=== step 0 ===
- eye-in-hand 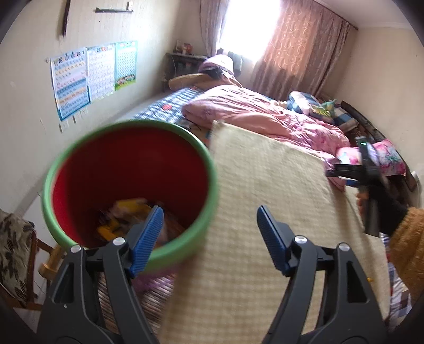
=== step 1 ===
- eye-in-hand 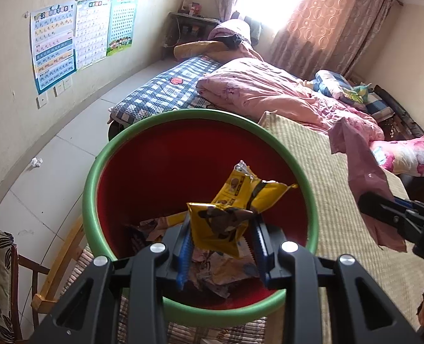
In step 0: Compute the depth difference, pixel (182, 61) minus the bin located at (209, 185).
221.9 centimetres.
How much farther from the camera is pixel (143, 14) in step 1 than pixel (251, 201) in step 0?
121.2 centimetres.
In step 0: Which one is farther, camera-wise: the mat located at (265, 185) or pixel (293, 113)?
Pixel (293, 113).
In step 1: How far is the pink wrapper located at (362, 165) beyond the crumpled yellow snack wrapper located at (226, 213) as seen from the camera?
2.3 centimetres.
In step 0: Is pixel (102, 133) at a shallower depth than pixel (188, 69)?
Yes.
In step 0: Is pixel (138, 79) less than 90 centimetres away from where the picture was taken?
No.
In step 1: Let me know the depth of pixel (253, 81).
98.7 centimetres.
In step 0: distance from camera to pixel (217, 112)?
96.5 centimetres.
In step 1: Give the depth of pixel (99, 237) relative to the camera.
11.0 centimetres.
